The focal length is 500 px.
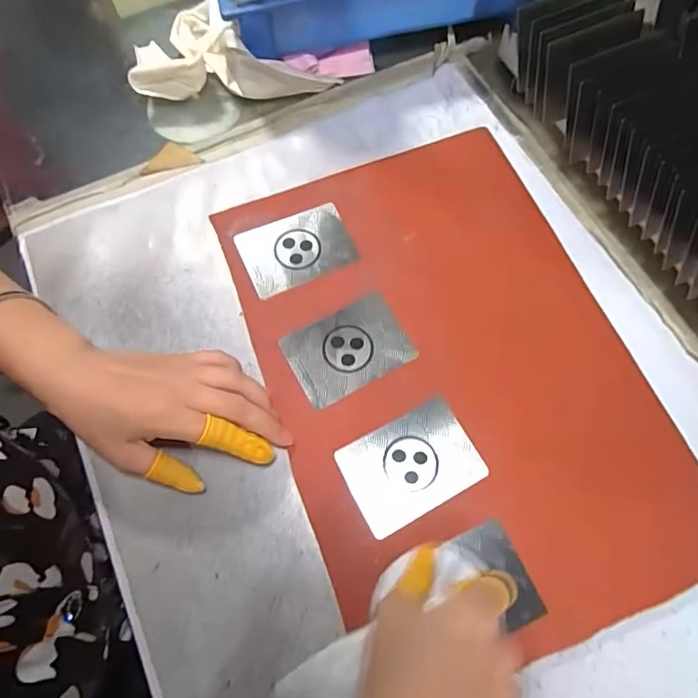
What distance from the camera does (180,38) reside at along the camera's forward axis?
493 millimetres

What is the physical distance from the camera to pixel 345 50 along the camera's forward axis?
49.3cm

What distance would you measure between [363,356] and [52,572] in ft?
0.749

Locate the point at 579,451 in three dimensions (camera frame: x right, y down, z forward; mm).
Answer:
(171, 76, 372)

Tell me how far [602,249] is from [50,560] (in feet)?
1.426

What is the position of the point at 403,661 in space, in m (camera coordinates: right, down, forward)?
(0.026, 0.153, 0.245)

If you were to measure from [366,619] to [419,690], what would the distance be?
75 mm

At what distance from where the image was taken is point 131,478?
35.1 cm

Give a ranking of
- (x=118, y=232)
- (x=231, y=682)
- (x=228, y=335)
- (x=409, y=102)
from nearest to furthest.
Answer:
(x=231, y=682) → (x=228, y=335) → (x=118, y=232) → (x=409, y=102)

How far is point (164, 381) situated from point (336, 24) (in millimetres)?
352

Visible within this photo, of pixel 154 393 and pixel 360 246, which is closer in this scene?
pixel 154 393

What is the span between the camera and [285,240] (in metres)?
0.414

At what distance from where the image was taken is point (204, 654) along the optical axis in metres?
0.314

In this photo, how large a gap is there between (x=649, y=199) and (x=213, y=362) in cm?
33.8

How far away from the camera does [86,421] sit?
1.023 ft

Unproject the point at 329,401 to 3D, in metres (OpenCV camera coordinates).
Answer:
(-0.014, 0.038, 0.362)

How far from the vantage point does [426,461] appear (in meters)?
0.348

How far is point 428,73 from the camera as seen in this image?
1.630 ft

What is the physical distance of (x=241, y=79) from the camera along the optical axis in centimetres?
46.5

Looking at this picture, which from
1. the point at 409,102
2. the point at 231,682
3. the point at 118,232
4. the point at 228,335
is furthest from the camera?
the point at 409,102

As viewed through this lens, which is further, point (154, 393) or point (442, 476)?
point (442, 476)

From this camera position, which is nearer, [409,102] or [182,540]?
[182,540]

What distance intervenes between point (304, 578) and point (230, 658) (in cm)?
6.4
